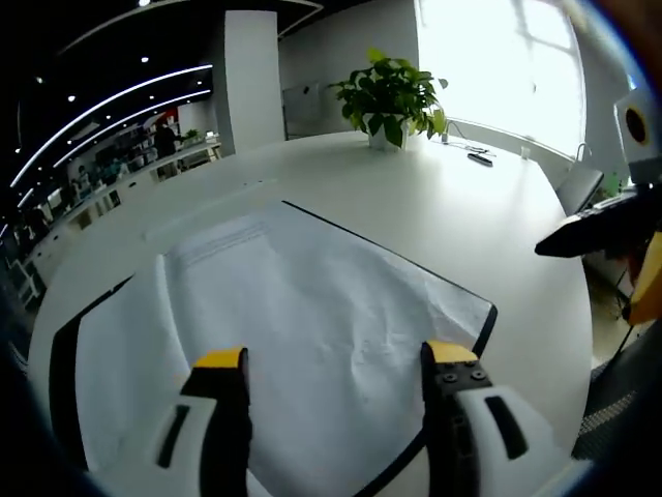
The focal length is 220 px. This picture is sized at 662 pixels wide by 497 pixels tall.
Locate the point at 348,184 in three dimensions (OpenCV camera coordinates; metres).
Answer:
(0.026, -0.115, 0.383)

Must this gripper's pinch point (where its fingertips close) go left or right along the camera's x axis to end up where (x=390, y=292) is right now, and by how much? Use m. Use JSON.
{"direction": "right", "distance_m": 0.038}

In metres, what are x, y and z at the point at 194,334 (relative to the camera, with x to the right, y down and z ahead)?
(-0.102, 0.064, 0.128)

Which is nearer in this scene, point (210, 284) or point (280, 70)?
point (210, 284)

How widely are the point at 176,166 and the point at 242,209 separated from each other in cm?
413.0

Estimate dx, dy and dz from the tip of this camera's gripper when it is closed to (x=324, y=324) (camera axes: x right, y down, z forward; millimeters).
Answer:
(-10, -8, 22)

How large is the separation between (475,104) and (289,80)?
2860 millimetres

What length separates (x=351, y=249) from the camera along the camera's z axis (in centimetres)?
20.4

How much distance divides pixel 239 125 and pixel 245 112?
0.622 ft

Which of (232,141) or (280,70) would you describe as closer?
(232,141)

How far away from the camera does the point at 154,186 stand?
0.624 meters

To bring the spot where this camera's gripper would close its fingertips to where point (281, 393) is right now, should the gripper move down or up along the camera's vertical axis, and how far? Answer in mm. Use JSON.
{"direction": "down", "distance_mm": 21}

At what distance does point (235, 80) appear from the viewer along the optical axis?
5.933ft

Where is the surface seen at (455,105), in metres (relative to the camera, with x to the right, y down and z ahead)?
(1.190, -1.396, 1.538)

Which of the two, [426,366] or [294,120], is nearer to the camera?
[426,366]

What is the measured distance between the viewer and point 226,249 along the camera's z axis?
21.6 cm

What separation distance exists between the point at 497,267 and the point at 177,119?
7.128 meters

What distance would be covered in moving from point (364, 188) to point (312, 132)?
10.155ft

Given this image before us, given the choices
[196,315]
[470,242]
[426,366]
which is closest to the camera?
[426,366]

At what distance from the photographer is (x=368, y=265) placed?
0.181 m

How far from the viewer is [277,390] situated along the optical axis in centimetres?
10.0

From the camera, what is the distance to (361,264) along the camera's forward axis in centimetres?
18.3

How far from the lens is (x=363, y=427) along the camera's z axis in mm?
81

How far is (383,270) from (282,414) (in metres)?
0.128

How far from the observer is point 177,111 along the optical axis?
402.9cm

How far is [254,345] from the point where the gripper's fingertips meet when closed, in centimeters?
5.5

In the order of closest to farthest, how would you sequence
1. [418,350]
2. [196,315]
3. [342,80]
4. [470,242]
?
[418,350] → [196,315] → [470,242] → [342,80]
